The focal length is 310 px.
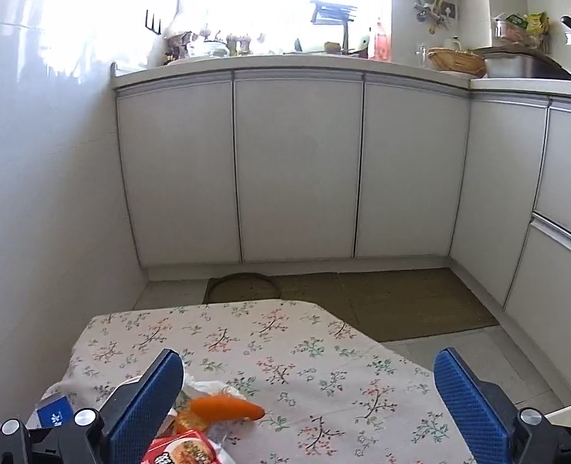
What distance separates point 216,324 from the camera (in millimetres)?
489

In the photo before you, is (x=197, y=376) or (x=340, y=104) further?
(x=340, y=104)

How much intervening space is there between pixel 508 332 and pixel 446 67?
3.178ft

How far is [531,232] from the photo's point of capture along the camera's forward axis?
2.121ft

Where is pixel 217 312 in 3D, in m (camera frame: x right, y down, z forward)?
(-0.119, 0.137, 0.515)

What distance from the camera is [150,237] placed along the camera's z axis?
104.1cm

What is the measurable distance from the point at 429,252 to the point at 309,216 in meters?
0.50

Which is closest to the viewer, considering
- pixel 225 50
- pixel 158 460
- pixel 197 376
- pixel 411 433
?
pixel 158 460

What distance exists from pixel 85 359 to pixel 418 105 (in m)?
1.11

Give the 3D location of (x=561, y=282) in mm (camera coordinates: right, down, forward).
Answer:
(669, 102, 526)

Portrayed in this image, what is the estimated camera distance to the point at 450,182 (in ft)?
3.29

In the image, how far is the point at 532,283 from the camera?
63.7 centimetres

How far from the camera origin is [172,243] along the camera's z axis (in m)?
1.05

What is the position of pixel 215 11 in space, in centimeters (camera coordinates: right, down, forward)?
(-37.8, -114.3, 127.1)

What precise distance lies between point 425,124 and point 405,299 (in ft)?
1.99

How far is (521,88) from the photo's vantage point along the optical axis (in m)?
0.60

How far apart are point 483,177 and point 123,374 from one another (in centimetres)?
109.5

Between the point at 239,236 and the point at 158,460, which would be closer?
the point at 158,460

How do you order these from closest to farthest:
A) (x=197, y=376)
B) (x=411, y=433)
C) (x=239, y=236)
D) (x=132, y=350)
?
1. (x=411, y=433)
2. (x=197, y=376)
3. (x=132, y=350)
4. (x=239, y=236)

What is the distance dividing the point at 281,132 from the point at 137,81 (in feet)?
1.66

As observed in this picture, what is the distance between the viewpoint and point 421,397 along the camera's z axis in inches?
13.21

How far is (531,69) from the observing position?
1.972 feet

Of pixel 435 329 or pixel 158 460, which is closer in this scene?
pixel 158 460
